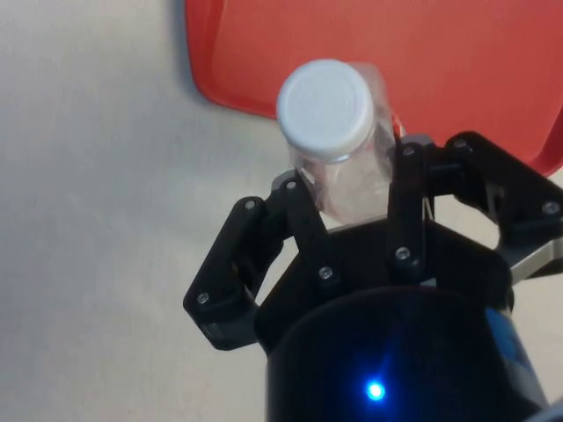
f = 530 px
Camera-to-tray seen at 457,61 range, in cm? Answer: approximately 45 cm
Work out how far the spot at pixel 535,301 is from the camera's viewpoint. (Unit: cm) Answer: approximately 58 cm
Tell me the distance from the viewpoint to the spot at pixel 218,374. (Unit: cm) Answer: approximately 53 cm
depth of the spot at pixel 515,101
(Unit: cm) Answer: approximately 48 cm
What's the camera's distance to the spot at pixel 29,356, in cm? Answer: approximately 47 cm
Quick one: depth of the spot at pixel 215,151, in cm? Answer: approximately 44 cm
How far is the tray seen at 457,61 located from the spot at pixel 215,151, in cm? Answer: approximately 22 cm
